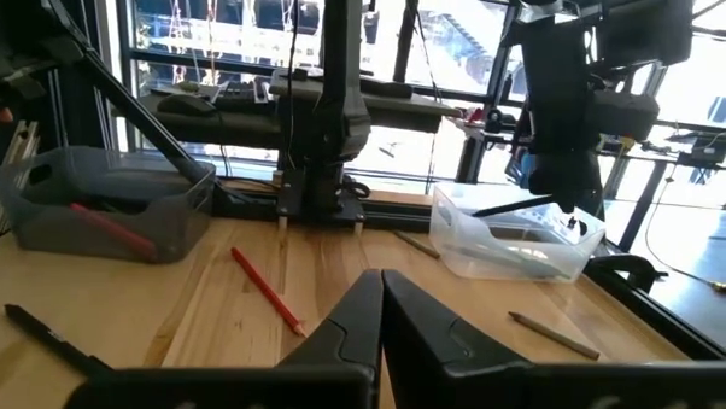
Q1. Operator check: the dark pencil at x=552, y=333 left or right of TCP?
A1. Right

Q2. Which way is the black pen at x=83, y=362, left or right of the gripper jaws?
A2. Left

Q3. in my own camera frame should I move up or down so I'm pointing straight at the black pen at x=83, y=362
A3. Down

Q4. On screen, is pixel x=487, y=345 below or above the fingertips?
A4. Below

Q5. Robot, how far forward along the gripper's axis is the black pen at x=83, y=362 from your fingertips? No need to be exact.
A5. ~0.13 m

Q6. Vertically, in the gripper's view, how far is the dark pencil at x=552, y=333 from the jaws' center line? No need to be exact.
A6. Down: 0.19 m

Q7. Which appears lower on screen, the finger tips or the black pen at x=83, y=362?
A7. The black pen at x=83, y=362

